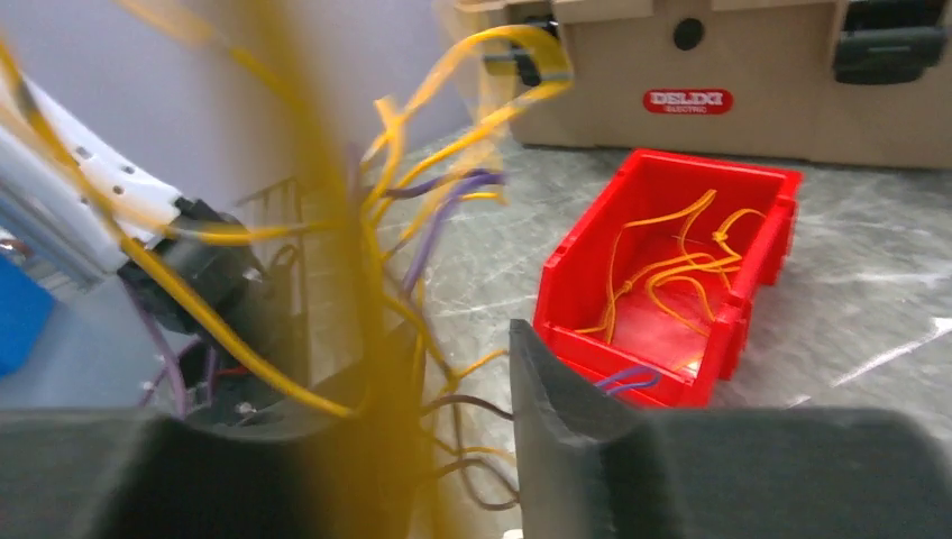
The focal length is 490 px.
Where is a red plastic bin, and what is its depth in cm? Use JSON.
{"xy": [662, 182], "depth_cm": 38.1}
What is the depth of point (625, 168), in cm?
37.4
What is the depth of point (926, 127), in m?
0.359
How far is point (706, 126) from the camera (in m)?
0.447
